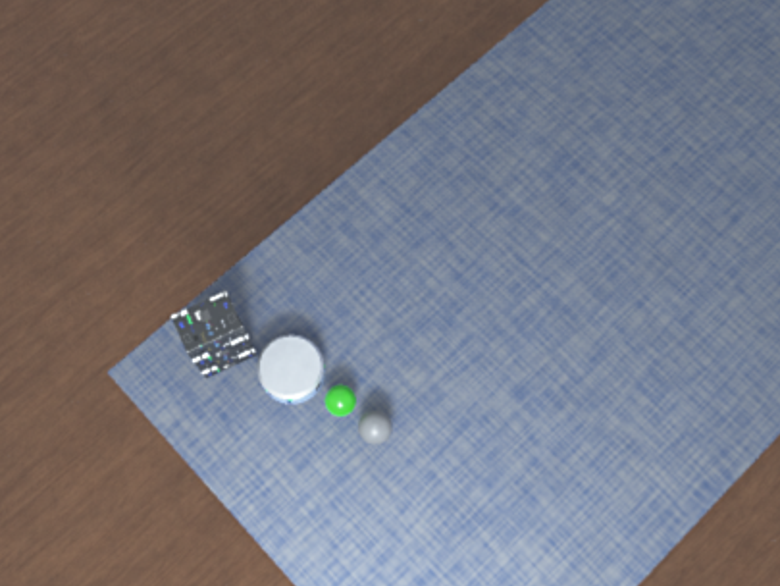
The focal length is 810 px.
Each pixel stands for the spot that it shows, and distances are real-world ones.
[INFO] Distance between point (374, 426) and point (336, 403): 57 millimeters
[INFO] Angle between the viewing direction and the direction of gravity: 21 degrees
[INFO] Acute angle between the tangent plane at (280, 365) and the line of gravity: 90 degrees
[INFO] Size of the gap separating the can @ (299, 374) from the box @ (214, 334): 11 millimeters
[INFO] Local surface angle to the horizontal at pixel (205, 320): 0 degrees
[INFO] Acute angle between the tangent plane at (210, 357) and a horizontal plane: 90 degrees
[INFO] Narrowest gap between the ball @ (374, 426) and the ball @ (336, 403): 15 millimeters
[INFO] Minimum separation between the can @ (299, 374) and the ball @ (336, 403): 14 millimeters
